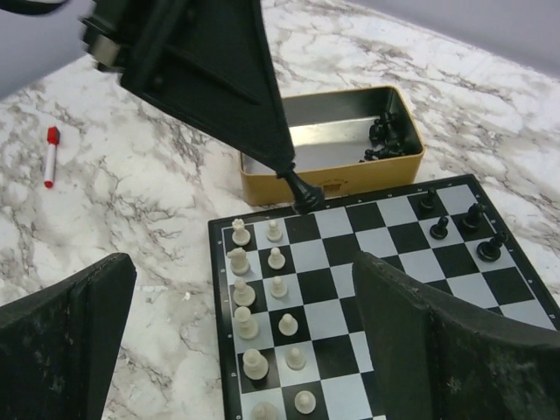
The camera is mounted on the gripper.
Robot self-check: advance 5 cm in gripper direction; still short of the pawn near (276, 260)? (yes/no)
Yes
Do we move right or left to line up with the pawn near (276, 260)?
Right!
